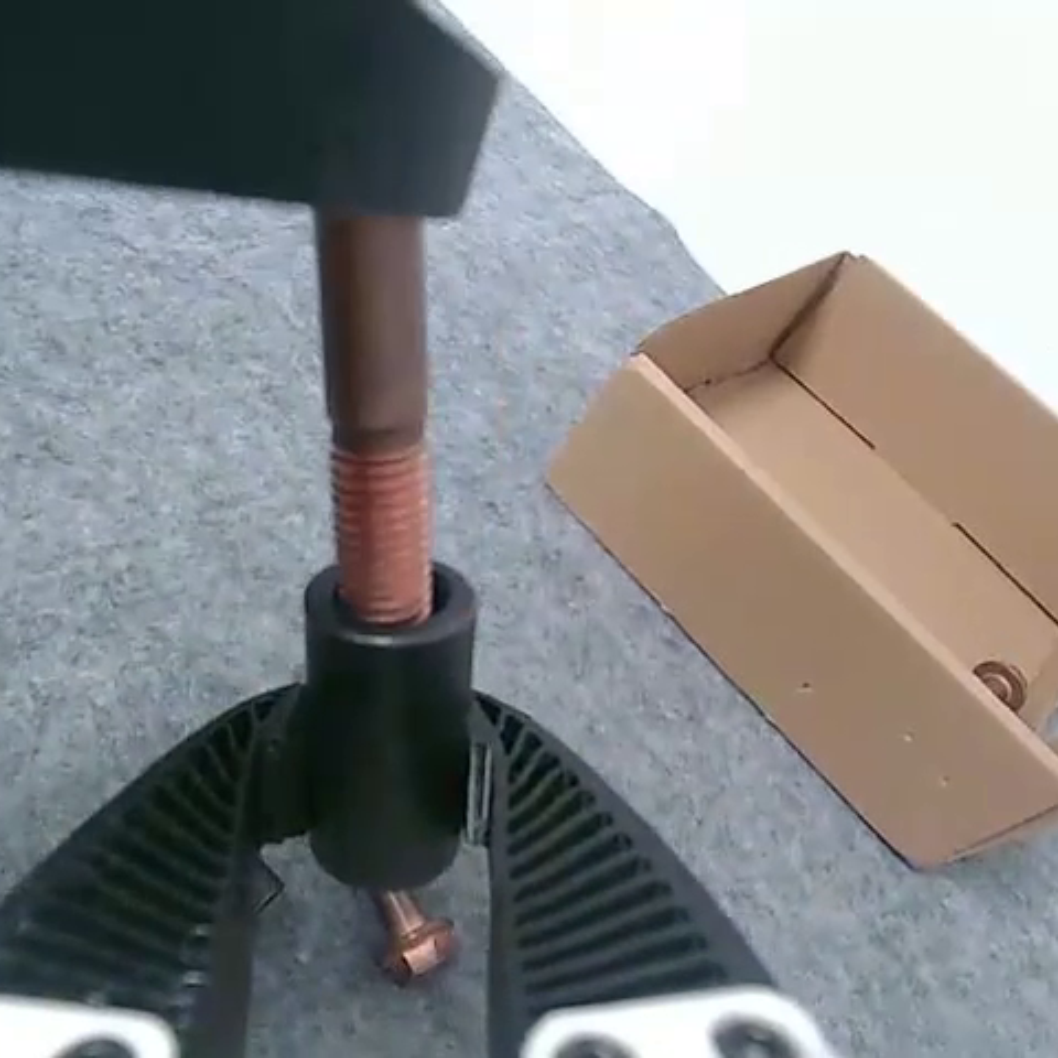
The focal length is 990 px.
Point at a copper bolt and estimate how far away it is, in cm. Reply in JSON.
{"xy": [419, 946], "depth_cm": 24.0}
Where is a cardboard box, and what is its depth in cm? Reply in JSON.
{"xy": [891, 545], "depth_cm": 43.9}
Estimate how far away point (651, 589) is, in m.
0.359
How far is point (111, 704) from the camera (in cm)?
26.5
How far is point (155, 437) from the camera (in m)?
0.322
